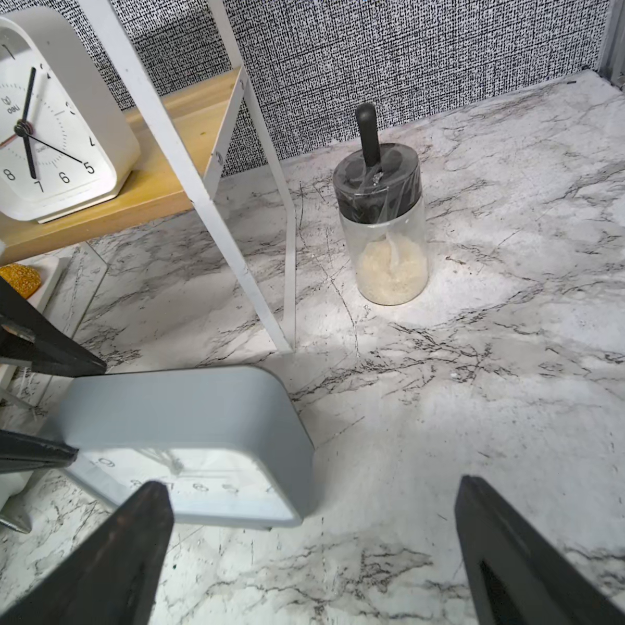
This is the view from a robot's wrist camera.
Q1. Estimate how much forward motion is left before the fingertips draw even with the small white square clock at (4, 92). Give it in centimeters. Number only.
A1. 15.2

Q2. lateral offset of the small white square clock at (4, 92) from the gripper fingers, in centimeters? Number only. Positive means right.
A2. -16.9

